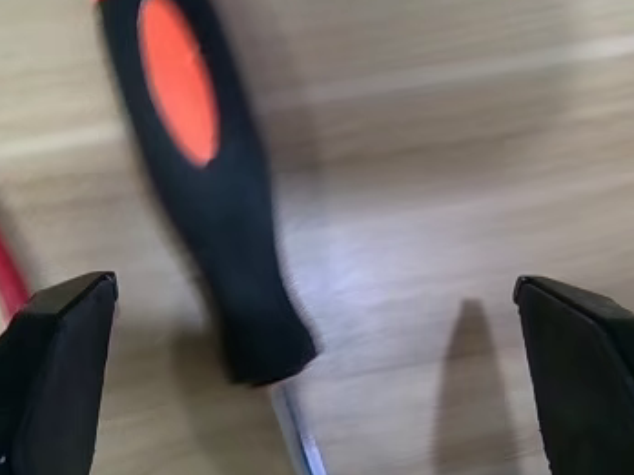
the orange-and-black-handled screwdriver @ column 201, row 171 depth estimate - 0.129m.
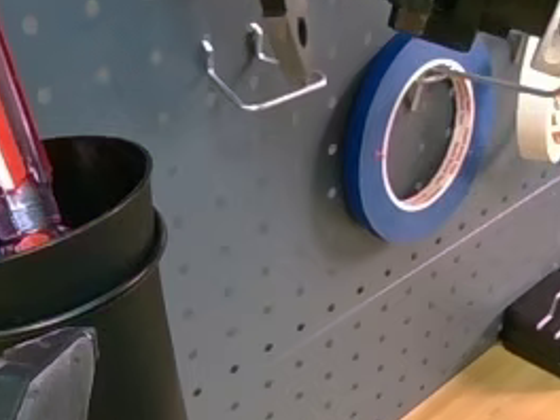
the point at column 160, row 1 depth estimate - 0.319m.
